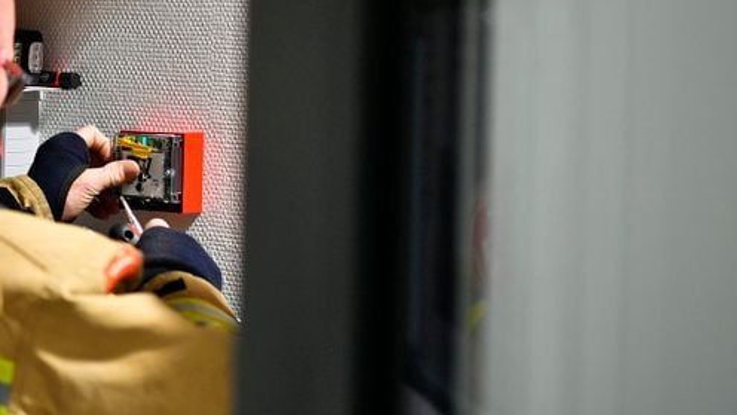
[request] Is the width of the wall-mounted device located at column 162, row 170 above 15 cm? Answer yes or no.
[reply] no
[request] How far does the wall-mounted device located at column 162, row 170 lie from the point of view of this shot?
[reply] around 92.9 in
